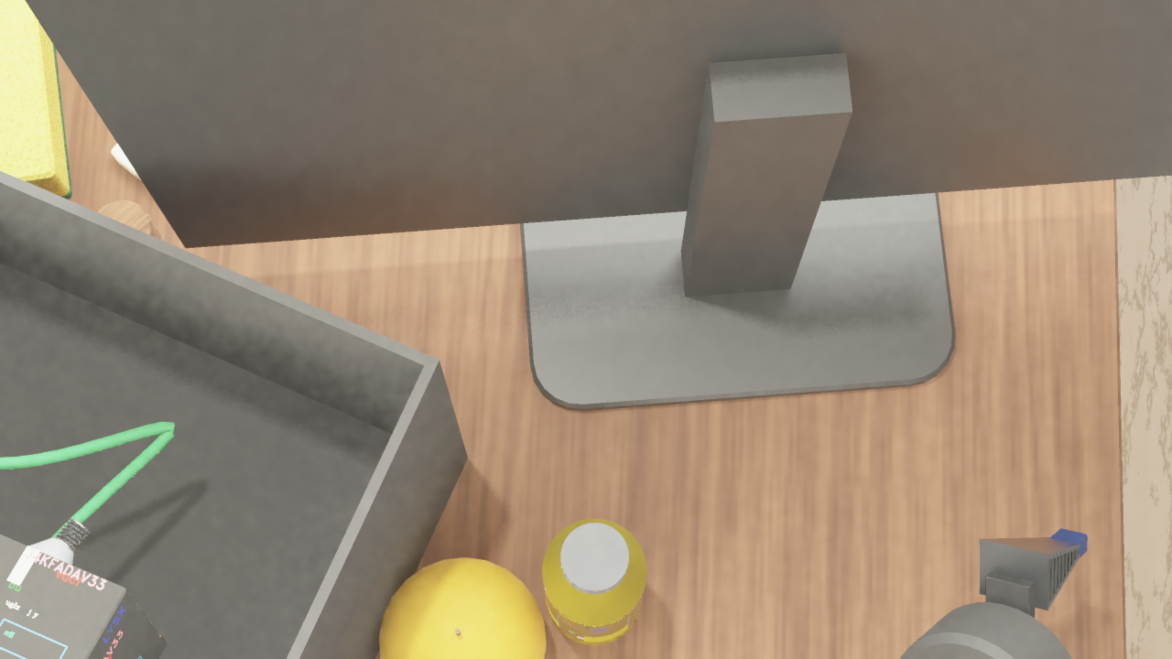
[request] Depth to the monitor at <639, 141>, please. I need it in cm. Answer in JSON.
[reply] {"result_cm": 95.5}
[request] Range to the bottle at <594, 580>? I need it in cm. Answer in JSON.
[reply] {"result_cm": 94.7}
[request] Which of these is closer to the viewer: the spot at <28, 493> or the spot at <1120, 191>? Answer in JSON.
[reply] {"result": "spot at <28, 493>"}
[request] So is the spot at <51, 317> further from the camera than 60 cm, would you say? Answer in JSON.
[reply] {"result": true}
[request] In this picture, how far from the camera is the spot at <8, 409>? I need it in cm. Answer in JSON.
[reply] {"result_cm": 111.3}
